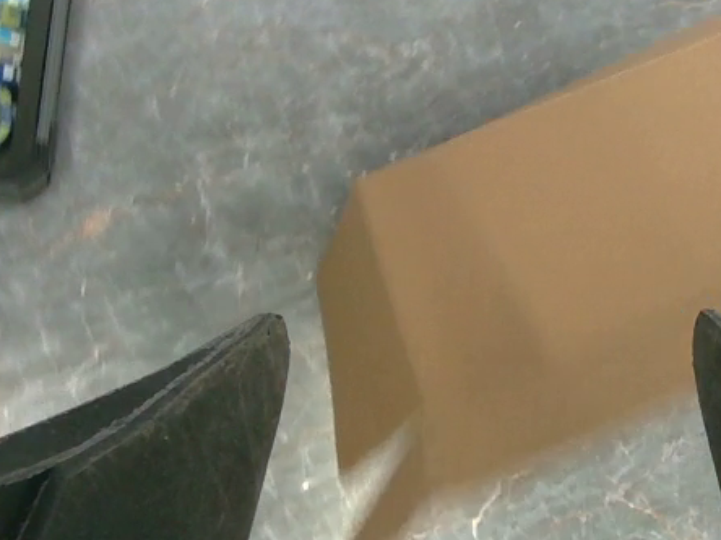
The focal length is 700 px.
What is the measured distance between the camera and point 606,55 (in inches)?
22.78

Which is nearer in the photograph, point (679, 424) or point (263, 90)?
point (263, 90)

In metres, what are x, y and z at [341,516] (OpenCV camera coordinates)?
(-0.010, 0.155, 0.461)

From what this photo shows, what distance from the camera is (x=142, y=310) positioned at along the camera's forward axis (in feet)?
1.446

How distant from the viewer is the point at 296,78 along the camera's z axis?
1.600 feet

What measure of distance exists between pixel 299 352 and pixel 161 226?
113 mm

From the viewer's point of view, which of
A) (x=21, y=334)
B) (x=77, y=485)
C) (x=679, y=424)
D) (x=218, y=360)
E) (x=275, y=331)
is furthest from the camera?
(x=679, y=424)

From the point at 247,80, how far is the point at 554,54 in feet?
0.830

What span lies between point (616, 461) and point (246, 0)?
43.2 cm

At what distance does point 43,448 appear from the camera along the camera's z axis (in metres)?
0.090

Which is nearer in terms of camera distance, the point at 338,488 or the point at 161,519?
the point at 161,519

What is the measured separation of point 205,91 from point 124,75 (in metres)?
0.046

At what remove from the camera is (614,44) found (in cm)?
58.3

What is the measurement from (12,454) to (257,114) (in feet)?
1.336

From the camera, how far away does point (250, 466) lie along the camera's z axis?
133mm

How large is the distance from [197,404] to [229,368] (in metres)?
0.013

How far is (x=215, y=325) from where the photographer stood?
1.481ft

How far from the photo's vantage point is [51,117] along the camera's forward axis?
1.271 feet

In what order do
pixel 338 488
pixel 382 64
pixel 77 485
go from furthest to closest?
pixel 382 64
pixel 338 488
pixel 77 485

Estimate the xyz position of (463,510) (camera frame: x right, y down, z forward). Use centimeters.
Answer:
(7.2, 16.5, 48.6)

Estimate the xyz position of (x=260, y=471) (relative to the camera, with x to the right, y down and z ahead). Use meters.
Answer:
(-0.018, 0.038, 0.139)

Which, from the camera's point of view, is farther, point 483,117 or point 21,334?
point 483,117

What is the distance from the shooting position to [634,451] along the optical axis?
0.536 m
